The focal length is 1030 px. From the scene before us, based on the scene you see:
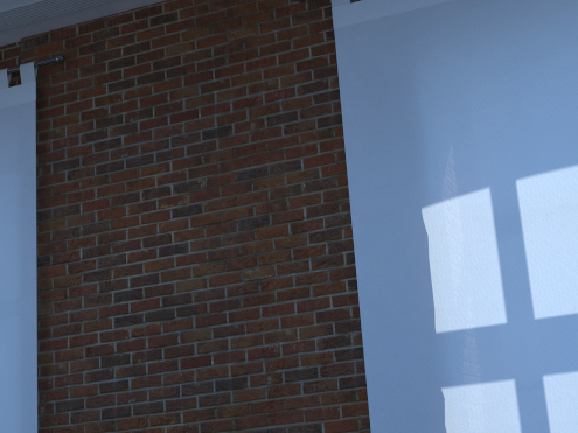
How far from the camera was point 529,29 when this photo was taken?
15.9ft

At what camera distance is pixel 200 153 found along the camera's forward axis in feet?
18.2

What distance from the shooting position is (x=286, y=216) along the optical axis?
17.2 ft

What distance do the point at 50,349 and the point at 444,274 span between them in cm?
222

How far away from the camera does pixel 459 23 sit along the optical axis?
4989mm

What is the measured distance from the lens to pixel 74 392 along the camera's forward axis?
5549 millimetres

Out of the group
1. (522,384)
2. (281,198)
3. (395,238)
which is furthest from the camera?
(281,198)

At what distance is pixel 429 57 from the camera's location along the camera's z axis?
16.5 ft

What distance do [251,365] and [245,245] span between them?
0.61 metres

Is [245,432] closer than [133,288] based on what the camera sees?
Yes

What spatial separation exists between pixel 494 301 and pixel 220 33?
2.14 meters

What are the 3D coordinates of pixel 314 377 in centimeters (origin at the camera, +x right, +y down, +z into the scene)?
(13, 78, 501)

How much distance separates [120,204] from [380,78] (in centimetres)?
159

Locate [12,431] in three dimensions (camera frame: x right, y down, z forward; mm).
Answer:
(-1435, 1118, 5565)

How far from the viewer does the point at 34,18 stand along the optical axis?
19.4 feet

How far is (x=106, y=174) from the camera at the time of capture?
575cm

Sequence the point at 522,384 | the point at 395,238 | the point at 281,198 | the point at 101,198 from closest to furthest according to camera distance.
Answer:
the point at 522,384 → the point at 395,238 → the point at 281,198 → the point at 101,198

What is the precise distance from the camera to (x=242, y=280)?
528 centimetres

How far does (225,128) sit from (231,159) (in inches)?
6.9

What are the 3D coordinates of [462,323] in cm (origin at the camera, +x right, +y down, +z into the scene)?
(79, 49, 469)

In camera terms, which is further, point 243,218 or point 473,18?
point 243,218

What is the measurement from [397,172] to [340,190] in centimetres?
34

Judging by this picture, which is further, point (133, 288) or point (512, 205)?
point (133, 288)
